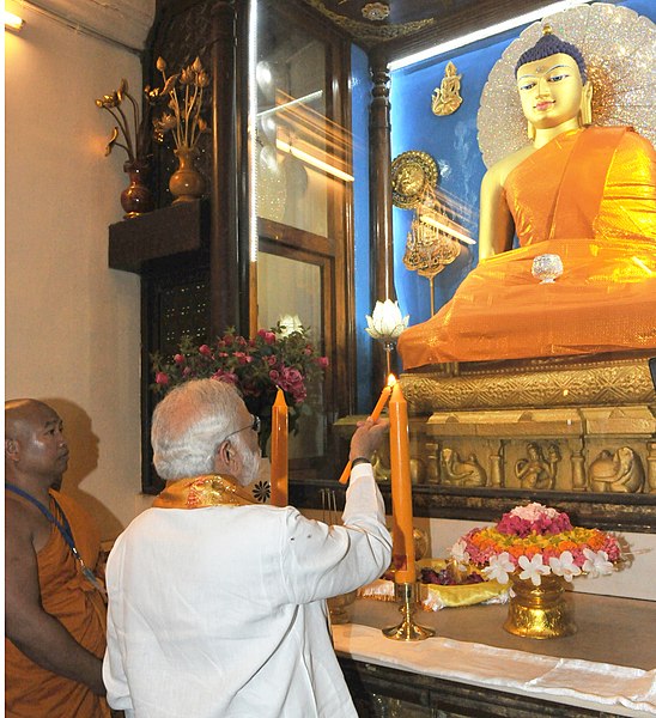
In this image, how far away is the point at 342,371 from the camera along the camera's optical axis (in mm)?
3504

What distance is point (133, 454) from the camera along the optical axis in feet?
12.3

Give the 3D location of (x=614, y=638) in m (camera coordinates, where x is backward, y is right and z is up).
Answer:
(-1.63, 0.62, -0.61)

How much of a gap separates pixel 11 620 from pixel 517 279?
230 cm

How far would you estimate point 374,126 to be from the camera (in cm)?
376

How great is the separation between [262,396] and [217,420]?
1070 millimetres

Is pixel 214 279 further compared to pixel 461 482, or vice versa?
pixel 214 279

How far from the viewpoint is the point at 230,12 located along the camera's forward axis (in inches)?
136

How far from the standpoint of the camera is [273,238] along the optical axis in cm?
349

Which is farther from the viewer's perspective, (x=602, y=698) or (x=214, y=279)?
(x=214, y=279)

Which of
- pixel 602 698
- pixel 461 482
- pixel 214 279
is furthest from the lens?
pixel 214 279

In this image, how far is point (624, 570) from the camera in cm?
205

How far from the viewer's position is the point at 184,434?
126 cm

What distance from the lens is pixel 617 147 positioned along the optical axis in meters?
3.24

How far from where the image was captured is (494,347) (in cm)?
289

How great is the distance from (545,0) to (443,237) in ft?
3.73

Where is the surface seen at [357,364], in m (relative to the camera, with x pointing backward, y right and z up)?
(-3.53, 0.14, -0.03)

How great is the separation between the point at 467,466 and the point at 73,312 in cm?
203

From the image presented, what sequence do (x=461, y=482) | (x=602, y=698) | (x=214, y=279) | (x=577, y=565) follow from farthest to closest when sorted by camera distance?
(x=214, y=279)
(x=461, y=482)
(x=577, y=565)
(x=602, y=698)

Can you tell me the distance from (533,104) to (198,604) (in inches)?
118

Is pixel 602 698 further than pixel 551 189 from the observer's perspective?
No

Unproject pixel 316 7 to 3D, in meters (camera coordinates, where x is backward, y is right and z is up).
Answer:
(-3.60, -0.05, 1.69)

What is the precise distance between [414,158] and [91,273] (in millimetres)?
1686
